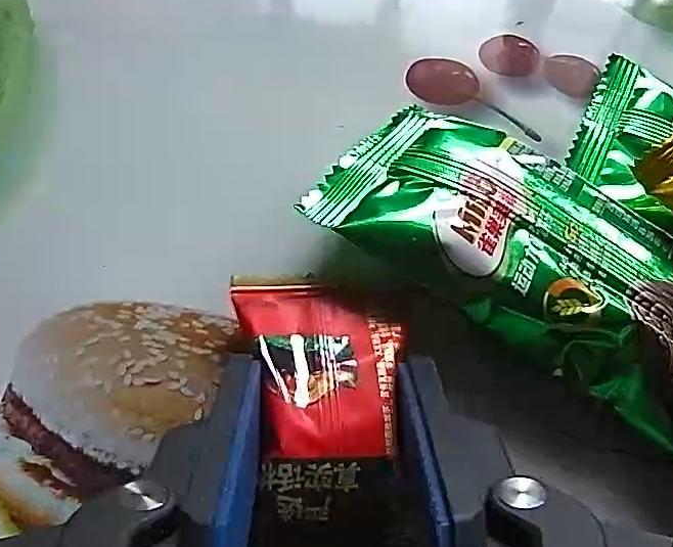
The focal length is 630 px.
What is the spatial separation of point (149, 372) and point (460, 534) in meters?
0.082

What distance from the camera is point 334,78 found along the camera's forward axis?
0.170 meters

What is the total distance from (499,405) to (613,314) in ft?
0.103

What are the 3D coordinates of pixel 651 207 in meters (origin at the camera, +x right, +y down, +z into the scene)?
(0.075, -0.015, 0.136)

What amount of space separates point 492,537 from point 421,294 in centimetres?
7.1

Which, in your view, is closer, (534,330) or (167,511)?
(167,511)

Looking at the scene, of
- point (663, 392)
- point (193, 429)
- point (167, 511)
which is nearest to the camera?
point (167, 511)

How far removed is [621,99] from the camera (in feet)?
0.528

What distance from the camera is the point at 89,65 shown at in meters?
0.169

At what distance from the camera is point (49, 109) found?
16.2 centimetres

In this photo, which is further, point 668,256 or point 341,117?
point 341,117

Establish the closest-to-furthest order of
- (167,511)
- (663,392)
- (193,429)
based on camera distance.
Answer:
(167,511) < (193,429) < (663,392)

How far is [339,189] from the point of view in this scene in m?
0.137

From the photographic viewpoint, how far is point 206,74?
16.9 centimetres

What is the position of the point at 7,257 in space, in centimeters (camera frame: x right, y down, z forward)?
(-8.2, -0.3, 14.3)

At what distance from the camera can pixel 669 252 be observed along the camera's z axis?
5.14 inches

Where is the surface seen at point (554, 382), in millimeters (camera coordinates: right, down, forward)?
(49, 25, 135)

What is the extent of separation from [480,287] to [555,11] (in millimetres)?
115

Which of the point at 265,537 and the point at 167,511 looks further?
the point at 265,537

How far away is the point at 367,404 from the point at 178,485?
43 millimetres

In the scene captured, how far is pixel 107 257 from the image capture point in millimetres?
144

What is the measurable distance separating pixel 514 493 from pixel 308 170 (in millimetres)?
100

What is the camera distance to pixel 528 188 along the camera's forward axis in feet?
0.446
